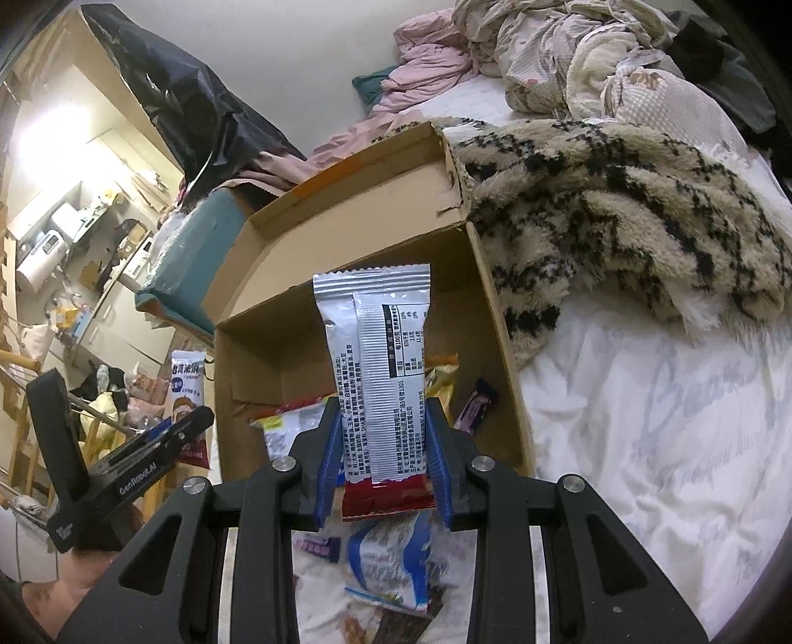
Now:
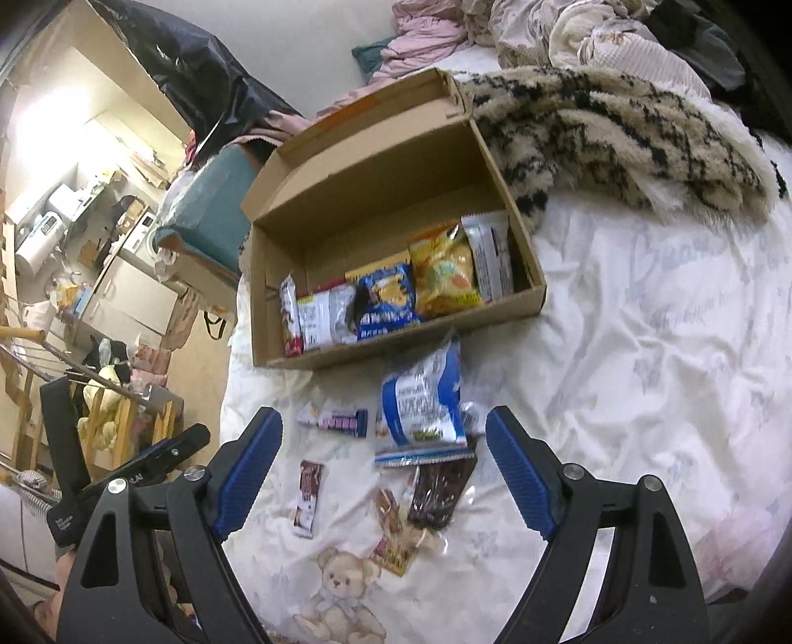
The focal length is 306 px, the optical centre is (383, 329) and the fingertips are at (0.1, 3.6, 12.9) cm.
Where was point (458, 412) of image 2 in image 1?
[424, 572]
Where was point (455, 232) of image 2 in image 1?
[436, 373]
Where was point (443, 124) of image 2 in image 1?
[433, 227]
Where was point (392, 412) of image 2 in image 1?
[357, 567]
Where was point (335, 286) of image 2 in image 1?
[306, 405]
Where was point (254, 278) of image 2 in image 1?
[219, 394]
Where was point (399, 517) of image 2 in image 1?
[365, 641]
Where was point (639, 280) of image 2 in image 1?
[653, 430]
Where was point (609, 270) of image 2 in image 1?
[620, 418]
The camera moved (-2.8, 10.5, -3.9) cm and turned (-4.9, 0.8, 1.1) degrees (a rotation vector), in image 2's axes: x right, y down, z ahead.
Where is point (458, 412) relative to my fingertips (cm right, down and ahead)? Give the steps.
In image 1: (424, 572)
Lens distortion: too large to triangulate
Depth: about 22.8 cm
Right of the camera: about 5.8 cm
Down from the camera: about 6.5 cm
Offset = (right, down, depth) - fingertips = (5.8, 6.5, 22.8) - (0.1, 3.6, 12.9) = (5.7, 2.9, 9.9) cm
If I closed now, would that point be between the fingertips? no
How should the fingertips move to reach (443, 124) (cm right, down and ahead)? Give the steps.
In image 1: (433, 227)
Lens distortion: too large to triangulate
Depth: about 24.1 cm
Right of the camera: about 5.8 cm
Down from the camera: about -19.6 cm
Offset = (right, down, depth) - fingertips = (5.8, -19.6, 24.1) - (0.1, 3.6, 12.9) = (5.7, -23.2, 11.2) cm
If I closed now, would that point be between the fingertips? no
